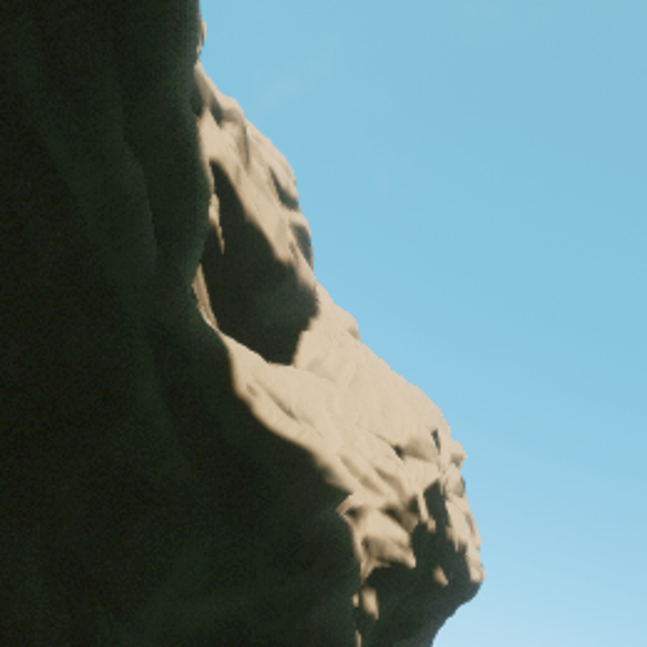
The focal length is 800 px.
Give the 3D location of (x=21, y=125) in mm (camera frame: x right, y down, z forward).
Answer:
(-6598, -4246, 18398)

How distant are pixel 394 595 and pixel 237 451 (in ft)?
69.3

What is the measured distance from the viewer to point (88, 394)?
850 inches

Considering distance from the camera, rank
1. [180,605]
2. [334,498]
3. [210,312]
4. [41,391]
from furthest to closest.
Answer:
1. [210,312]
2. [334,498]
3. [180,605]
4. [41,391]

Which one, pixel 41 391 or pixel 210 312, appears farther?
pixel 210 312

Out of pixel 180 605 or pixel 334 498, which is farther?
pixel 334 498

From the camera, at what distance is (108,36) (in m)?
19.0

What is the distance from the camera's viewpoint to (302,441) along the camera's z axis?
30118 mm

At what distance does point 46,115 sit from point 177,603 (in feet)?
54.7

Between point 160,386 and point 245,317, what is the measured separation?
1057 inches

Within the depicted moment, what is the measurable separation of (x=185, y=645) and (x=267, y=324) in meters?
30.5

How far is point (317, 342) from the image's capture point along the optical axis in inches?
2152

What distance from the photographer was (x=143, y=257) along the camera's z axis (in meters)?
22.2

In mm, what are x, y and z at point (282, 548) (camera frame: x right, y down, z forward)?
(-1509, 8837, 30299)

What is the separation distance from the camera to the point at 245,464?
29.0 meters

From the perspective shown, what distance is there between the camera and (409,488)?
45237 millimetres

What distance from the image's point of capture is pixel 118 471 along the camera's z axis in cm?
2264

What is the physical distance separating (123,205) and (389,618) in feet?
114

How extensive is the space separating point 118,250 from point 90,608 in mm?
9668

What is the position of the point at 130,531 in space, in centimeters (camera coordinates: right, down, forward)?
(-558, 620, 2328)

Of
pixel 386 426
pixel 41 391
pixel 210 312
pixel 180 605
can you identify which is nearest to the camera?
pixel 41 391

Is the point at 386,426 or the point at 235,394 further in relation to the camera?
the point at 386,426

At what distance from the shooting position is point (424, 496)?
4990 centimetres
